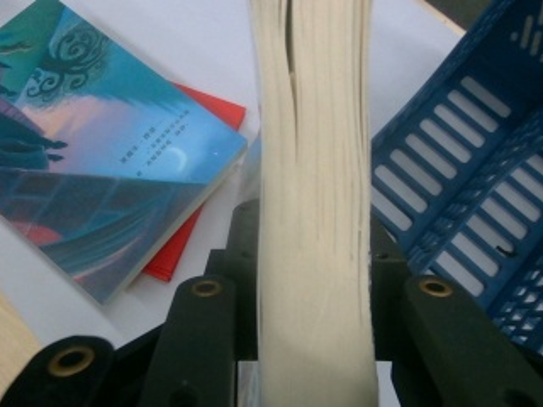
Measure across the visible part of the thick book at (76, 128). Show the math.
Physical size ≈ 16.5 cm
Edges: (1, 212), (138, 60)
Size in pixels = √((138 − 1)² + (212 − 60)²) = 205 px
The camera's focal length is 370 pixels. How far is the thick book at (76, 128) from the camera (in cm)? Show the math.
Distance = focal length × physical size / size in pixels = 370 × 16.5 / 205 = 29.8 cm
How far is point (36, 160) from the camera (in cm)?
29.1
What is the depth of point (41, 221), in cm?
28.0
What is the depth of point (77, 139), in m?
0.296
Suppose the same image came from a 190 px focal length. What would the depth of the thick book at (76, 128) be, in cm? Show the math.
Distance = focal length × physical size / size in pixels = 190 × 16.5 / 205 = 15.3 cm
